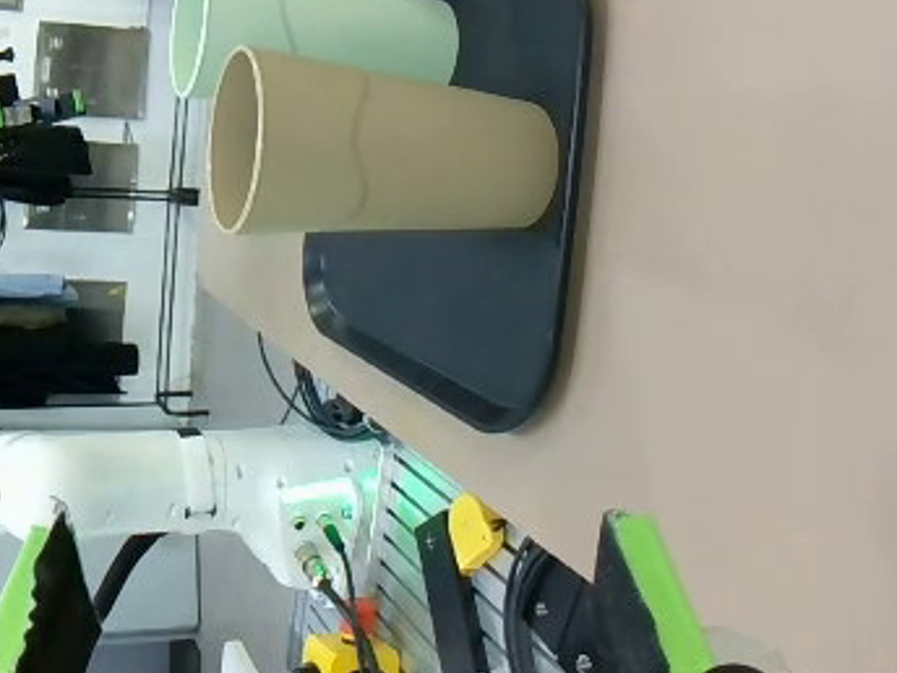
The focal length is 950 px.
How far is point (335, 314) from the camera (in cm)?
71.2
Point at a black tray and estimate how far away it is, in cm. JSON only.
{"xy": [457, 311], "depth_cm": 54.6}
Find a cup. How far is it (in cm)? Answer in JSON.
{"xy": [238, 3], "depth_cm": 48.4}
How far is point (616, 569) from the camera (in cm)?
12.3
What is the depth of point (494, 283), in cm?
50.6
